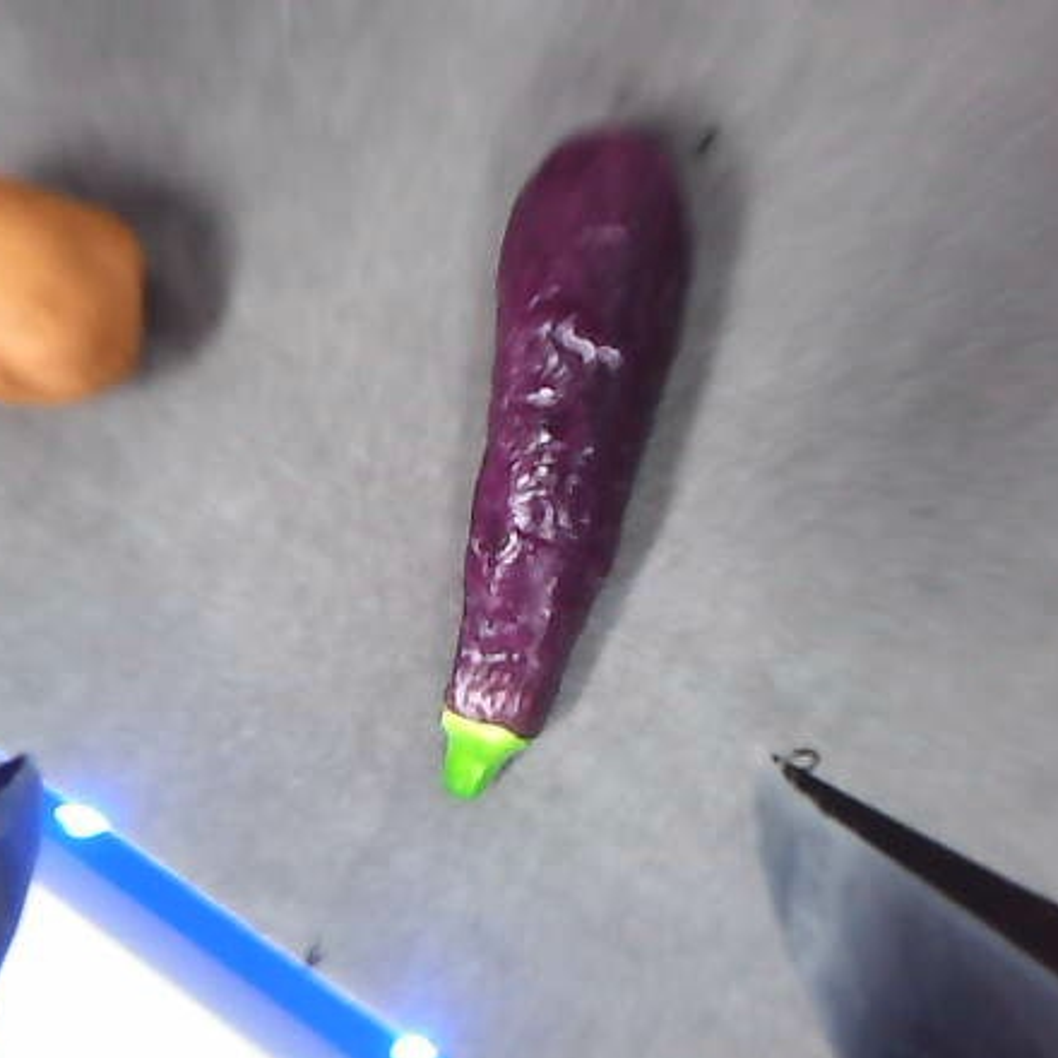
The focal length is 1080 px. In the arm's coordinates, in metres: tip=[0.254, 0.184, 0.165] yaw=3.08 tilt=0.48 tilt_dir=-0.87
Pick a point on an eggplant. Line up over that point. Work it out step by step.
Eggplant: at (573, 407)
Spot straight below the gripper: (610, 657)
Offset right in the image: about -0.004 m
Offset up in the image: about 0.060 m
Image right, in the arm's axes = (cos(yaw), sin(yaw)) = (cos(3.08), sin(3.08)) = (-0.998, 0.062)
Image up, in the arm's axes = (-sin(yaw), cos(yaw)) = (-0.062, -0.998)
Move = offset right * image right + offset up * image up = -0.004 * (-0.998, 0.062) + 0.060 * (-0.062, -0.998) = (0.000, -0.060) m
Target = tip + move = (0.254, 0.184) + (0.000, -0.060) = (0.254, 0.124) m
Distance to move = sqrt(0.000^2 + (-0.060)^2) = 0.060 m
Lined up already (within 0.02 m)? 0.060 >= 0.02, so no
